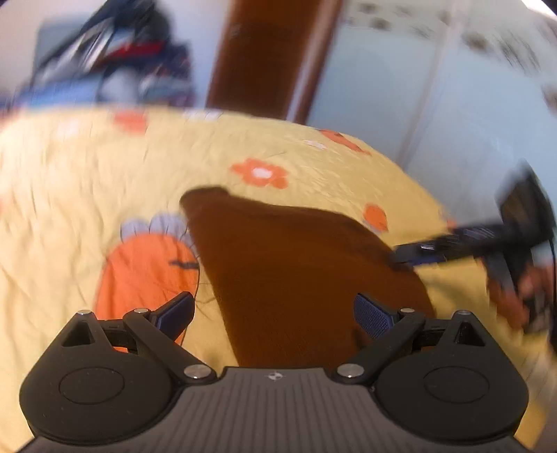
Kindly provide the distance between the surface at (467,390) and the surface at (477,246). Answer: About 204 mm apart.
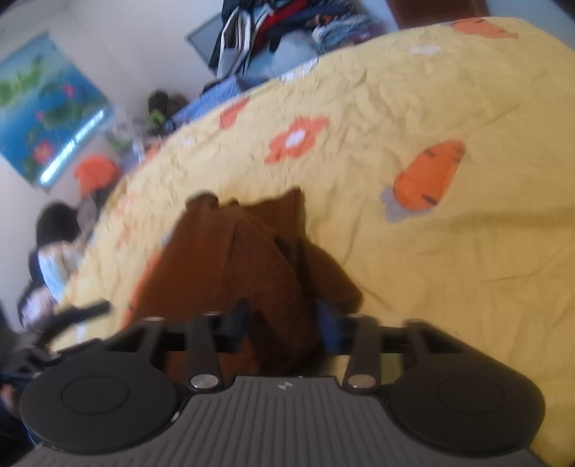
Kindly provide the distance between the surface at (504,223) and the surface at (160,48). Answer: About 3131 mm apart.
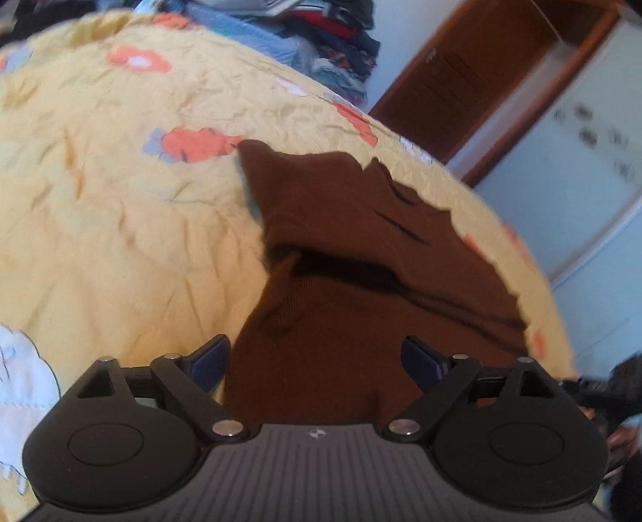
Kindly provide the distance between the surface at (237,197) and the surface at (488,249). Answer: About 485 mm apart.
